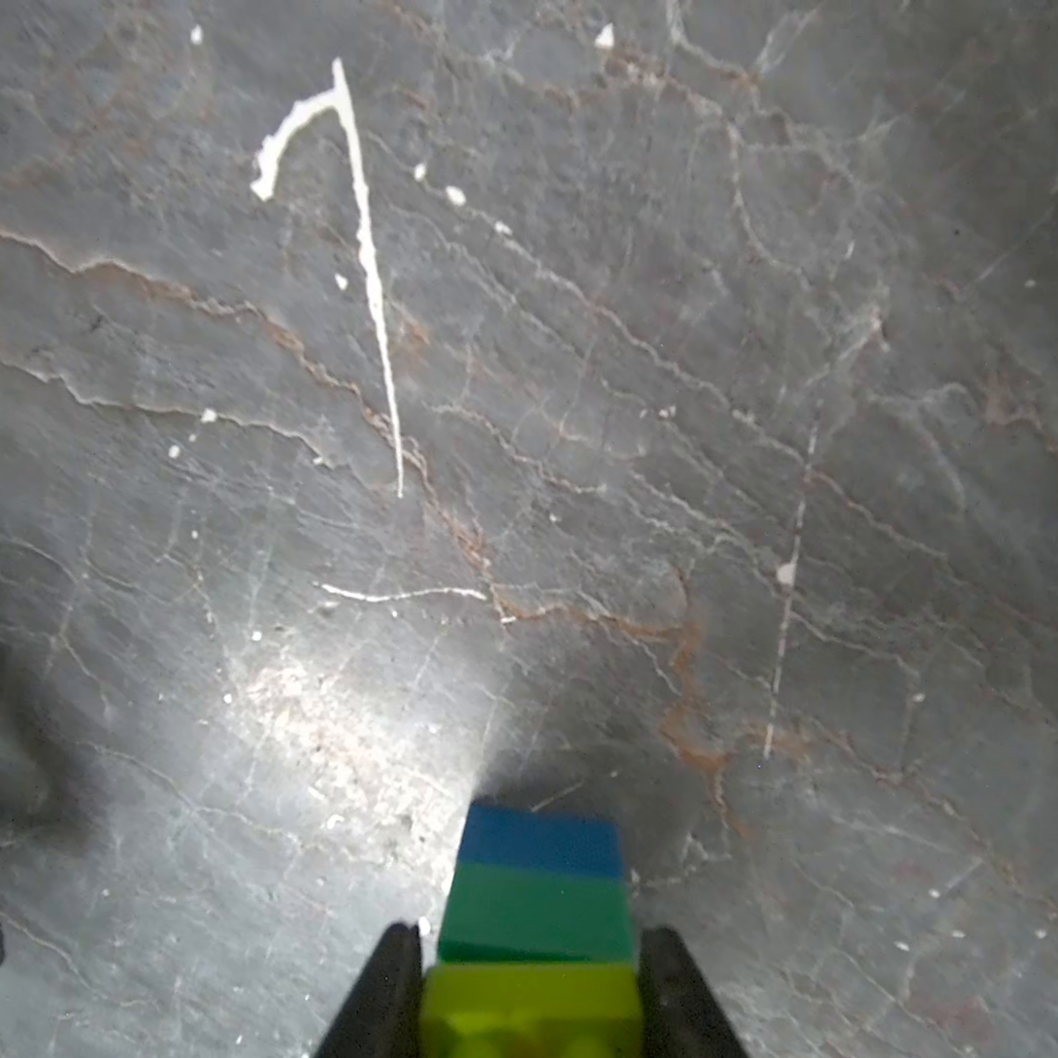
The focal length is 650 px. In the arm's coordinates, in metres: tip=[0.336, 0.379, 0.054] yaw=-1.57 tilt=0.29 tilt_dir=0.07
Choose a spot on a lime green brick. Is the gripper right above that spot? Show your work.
Lime green brick: at (531, 993)
Where the gripper would land: (549, 956)
Error right in the image ~ -0.002 m
Error up in the image ~ 0.004 m
Image right, in the arm's axes = (cos(yaw), sin(yaw)) = (cos(-1.57), sin(-1.57)) = (0.001, -1.000)
Image up, in the arm's axes = (-sin(yaw), cos(yaw)) = (1.000, 0.001)
Move = error right * image right + error up * image up = -0.002 * (0.001, -1.000) + 0.004 * (1.000, 0.001) = (0.004, 0.002) m
New position = tip + move = (0.336, 0.379) + (0.004, 0.002) = (0.340, 0.381) m
Distance to move = sqrt(0.004**2 + 0.002**2) = 0.004 m
Lined up (within 0.02 m)? 0.004 < 0.02, so yes
